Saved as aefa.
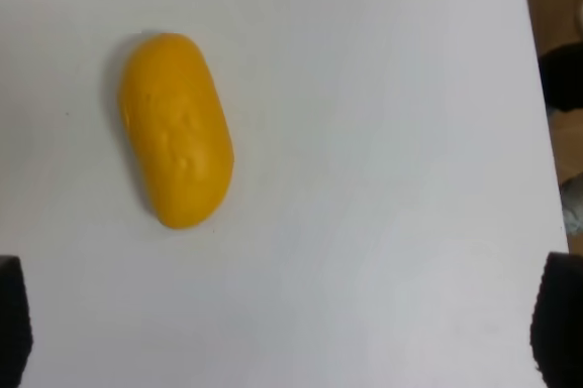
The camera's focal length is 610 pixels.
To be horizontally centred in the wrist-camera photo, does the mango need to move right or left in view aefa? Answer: right
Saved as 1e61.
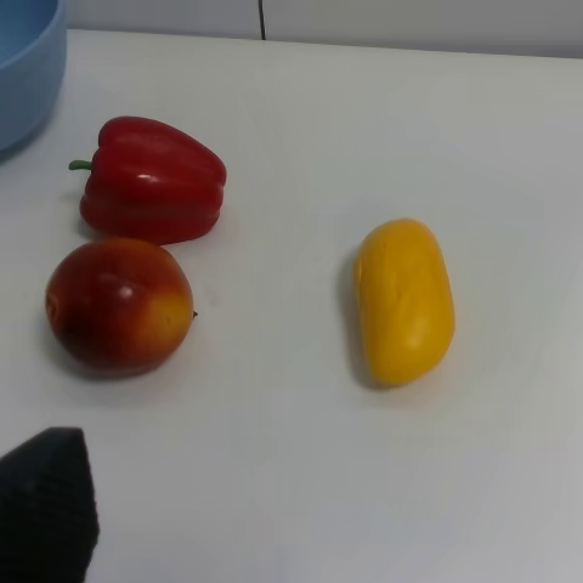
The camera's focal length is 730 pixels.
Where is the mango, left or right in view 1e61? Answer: right
